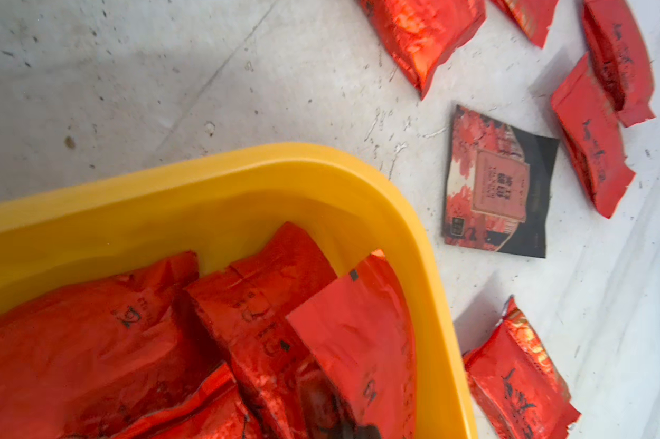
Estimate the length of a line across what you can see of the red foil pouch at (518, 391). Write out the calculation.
True size: about 5.3 cm
Edge pixels: (485, 413), (556, 369)
Apparent size = sqrt((556 - 485)^2 + (413 - 369)^2) = 84 px
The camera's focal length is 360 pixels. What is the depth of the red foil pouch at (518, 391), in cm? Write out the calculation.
Distance = focal length * true size / apparent size = 360 * 5.3 / 84 = 22.7 cm
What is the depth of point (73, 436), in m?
0.11
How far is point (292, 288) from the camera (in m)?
0.14
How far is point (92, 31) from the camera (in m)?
0.14
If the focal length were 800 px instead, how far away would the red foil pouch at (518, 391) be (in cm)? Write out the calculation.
Distance = focal length * true size / apparent size = 800 * 5.3 / 84 = 50.5 cm
